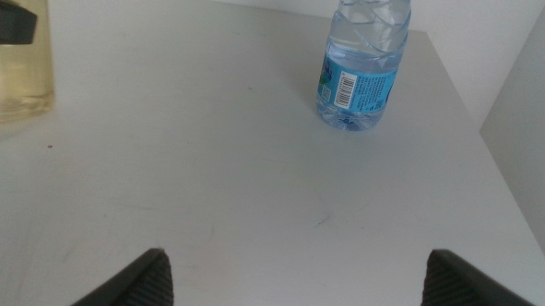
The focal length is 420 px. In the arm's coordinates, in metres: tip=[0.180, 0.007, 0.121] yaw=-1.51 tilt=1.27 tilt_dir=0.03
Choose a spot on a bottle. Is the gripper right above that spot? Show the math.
Bottle: at (367, 38)
Going straight down, the gripper lands: below the picture
Error right in the picture: about 0.066 m
Error up in the picture: about 0.253 m
Picture right, in the arm's axes = (cos(yaw), sin(yaw)) = (cos(-1.51), sin(-1.51)) = (0.061, -0.998)
Picture up, in the arm's axes = (-sin(yaw), cos(yaw)) = (0.998, 0.061)
Move = error right * picture right + error up * picture up = 0.066 * (0.061, -0.998) + 0.253 * (0.998, 0.061) = (0.257, -0.050) m
New position = tip + move = (0.180, 0.007) + (0.257, -0.050) = (0.437, -0.043) m
Distance to move = sqrt(0.257^2 + (-0.050)^2) = 0.262 m
Lined up (within 0.02 m)? 0.262 >= 0.02, so no
